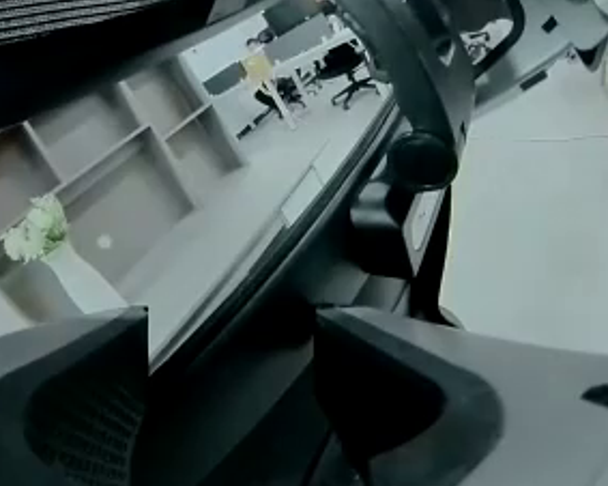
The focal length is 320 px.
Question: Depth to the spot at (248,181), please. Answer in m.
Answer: 1.042 m

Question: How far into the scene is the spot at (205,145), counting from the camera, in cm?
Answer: 111.3 cm

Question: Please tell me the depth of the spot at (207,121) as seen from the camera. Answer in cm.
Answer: 107.8 cm

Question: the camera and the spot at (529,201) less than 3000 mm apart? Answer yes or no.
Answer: Yes

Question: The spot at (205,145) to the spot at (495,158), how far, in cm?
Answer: 147.3 cm

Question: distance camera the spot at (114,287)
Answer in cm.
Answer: 88.1 cm

